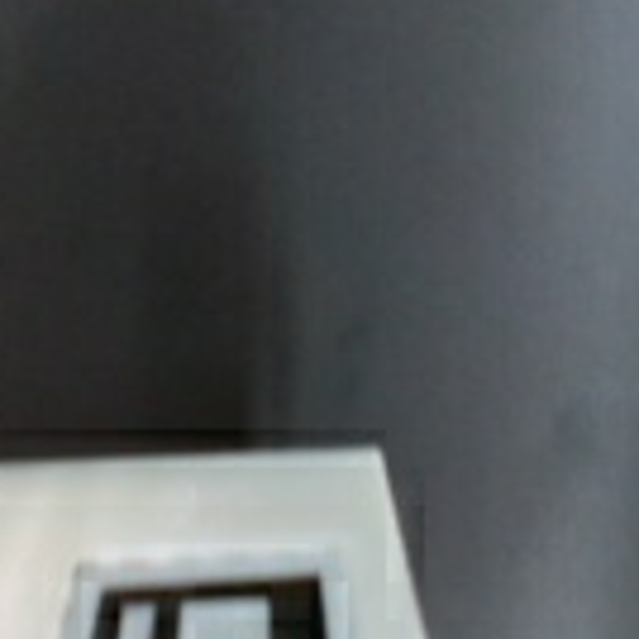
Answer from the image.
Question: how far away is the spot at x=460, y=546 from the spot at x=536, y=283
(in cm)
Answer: 2.3 cm

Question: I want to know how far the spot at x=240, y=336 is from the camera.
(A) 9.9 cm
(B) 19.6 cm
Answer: (A)

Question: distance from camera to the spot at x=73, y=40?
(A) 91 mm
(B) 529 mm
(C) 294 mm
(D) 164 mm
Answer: (A)

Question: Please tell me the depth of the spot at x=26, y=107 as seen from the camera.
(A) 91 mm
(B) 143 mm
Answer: (A)

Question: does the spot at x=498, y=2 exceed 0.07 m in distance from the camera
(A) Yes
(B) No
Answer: (A)

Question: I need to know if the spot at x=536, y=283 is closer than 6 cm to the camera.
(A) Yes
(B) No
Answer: (B)

